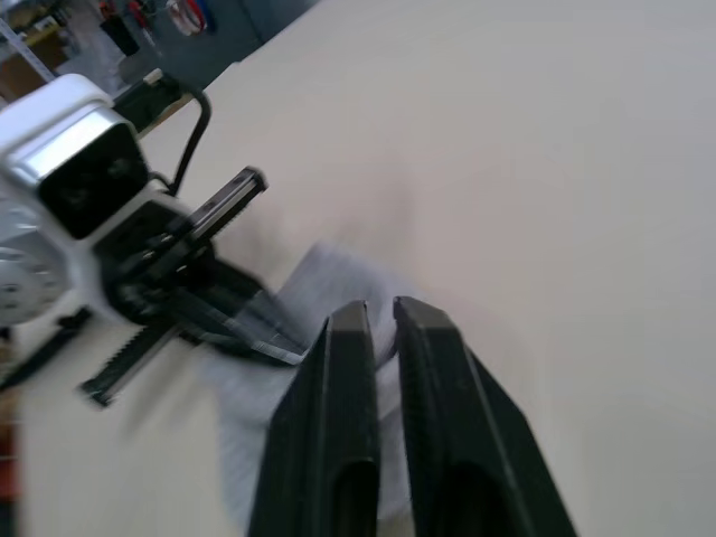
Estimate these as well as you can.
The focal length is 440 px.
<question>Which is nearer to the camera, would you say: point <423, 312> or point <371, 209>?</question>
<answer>point <423, 312></answer>
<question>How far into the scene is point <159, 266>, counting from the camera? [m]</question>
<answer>0.17</answer>
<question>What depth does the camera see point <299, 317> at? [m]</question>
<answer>0.18</answer>
